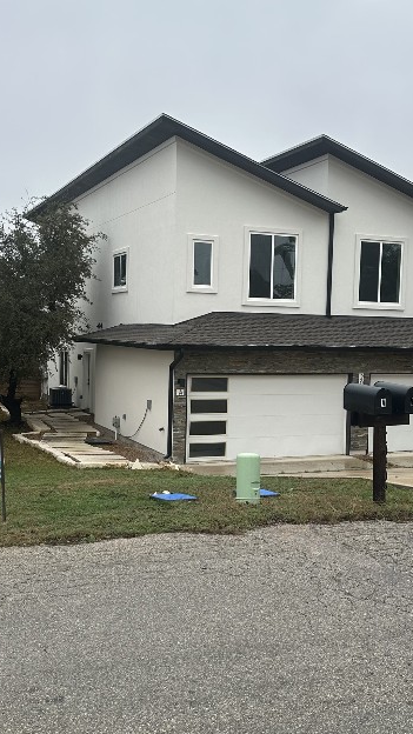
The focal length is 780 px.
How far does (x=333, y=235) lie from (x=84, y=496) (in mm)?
11834

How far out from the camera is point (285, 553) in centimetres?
820

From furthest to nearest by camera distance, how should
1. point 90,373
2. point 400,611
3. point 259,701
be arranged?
point 90,373
point 400,611
point 259,701

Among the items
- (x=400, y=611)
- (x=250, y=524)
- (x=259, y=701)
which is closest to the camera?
(x=259, y=701)

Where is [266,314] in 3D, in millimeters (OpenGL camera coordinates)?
(1518, 1325, -19810)

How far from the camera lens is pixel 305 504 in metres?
10.6

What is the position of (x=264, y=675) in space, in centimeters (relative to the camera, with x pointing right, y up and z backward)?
(38, -205, -524)

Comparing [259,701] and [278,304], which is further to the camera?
[278,304]

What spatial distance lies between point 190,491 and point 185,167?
9.70 meters

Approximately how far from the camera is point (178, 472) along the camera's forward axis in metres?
15.8

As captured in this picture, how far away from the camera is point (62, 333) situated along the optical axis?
21.9 m

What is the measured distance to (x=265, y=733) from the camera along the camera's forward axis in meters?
4.51

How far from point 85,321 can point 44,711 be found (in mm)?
22042

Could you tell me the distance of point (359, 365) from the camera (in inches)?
774

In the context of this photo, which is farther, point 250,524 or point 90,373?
point 90,373

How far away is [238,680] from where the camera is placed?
517 cm

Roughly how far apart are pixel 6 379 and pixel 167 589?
16.3 m

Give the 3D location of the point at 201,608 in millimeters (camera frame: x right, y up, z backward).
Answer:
(-38, -1984, -6467)

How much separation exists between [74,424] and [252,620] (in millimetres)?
17950

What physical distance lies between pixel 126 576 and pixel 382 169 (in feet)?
53.0

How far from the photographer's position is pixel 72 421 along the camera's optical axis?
24271 millimetres

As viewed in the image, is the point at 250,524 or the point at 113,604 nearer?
the point at 113,604

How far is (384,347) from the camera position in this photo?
63.7ft
